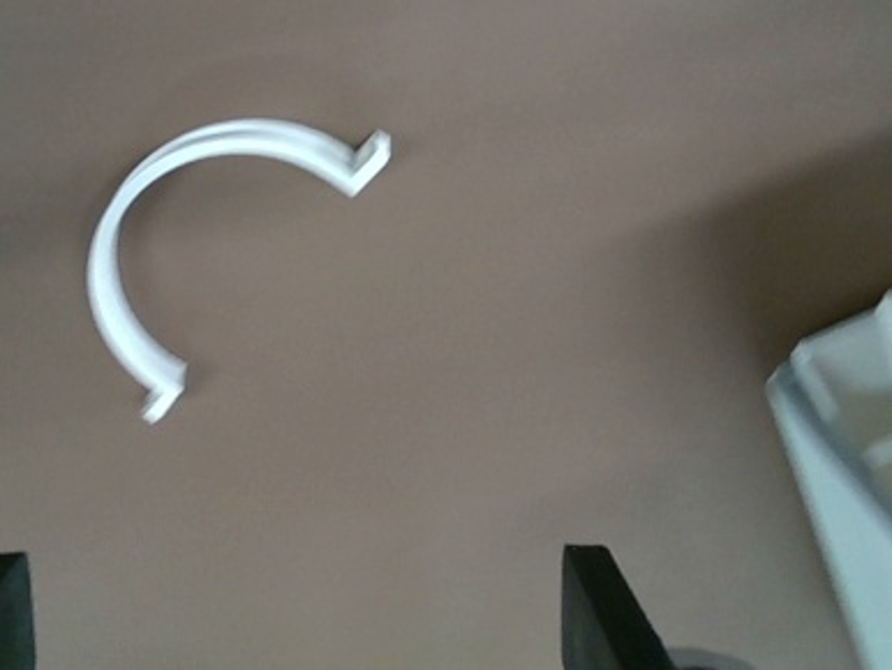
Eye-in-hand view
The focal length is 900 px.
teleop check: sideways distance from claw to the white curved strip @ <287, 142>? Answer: 1.0 inches left, approximately.
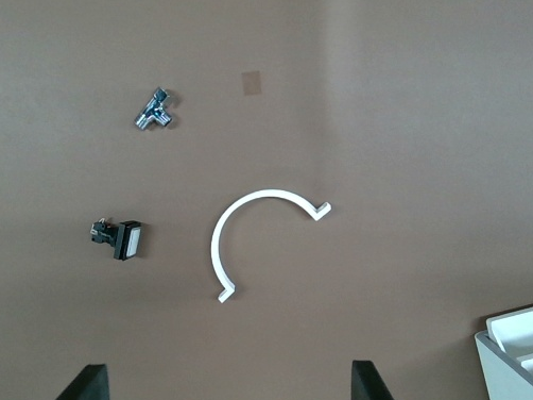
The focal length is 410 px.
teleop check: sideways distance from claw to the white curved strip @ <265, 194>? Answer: 0.8 inches right, approximately.
